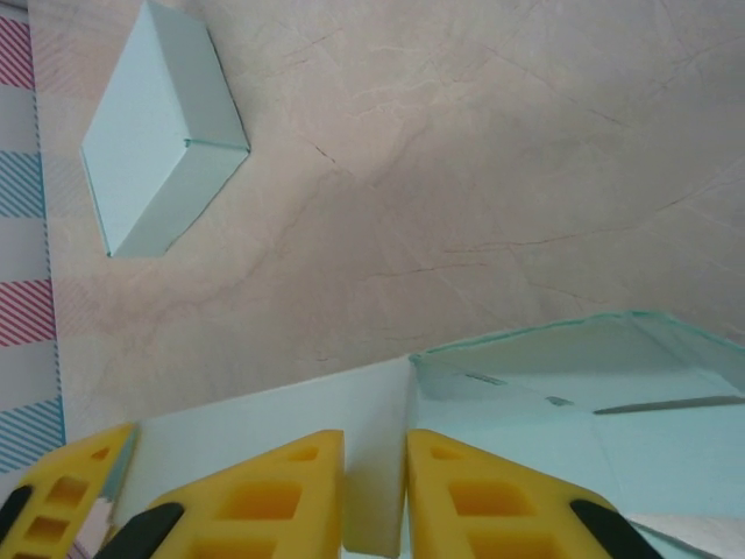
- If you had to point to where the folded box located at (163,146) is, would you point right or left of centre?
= left
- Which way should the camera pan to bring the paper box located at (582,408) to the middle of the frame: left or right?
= right
